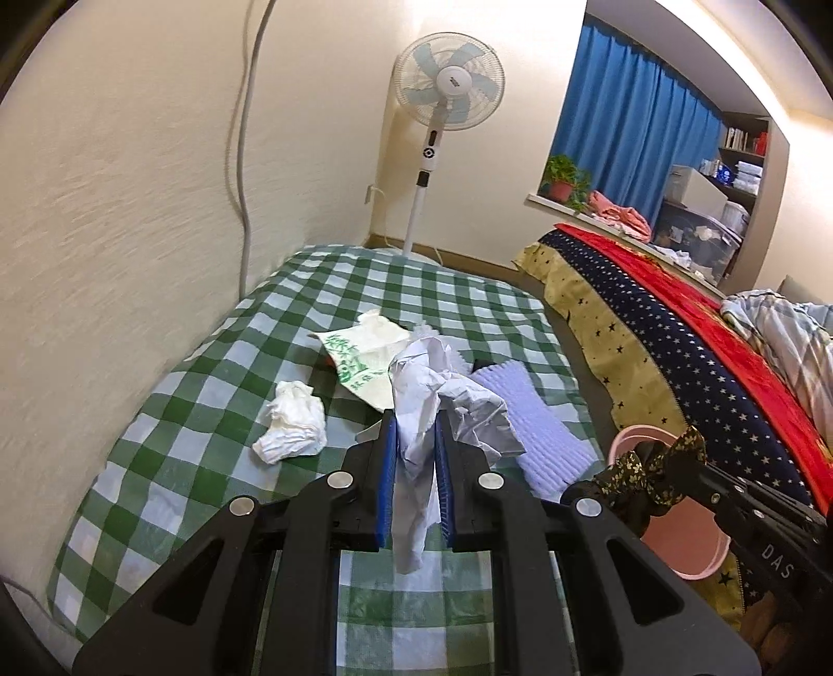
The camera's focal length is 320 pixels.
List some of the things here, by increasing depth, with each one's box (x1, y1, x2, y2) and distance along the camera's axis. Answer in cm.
crumpled white tissue: [390, 337, 524, 574], 12.1 cm
crumpled white tissue: [252, 381, 326, 464], 21.7 cm
lavender cloth: [469, 361, 598, 501], 26.0 cm
white electric fan: [393, 33, 504, 255], 88.4 cm
pink towel: [588, 191, 651, 242], 148.1 cm
green potted plant: [542, 154, 590, 203], 152.3 cm

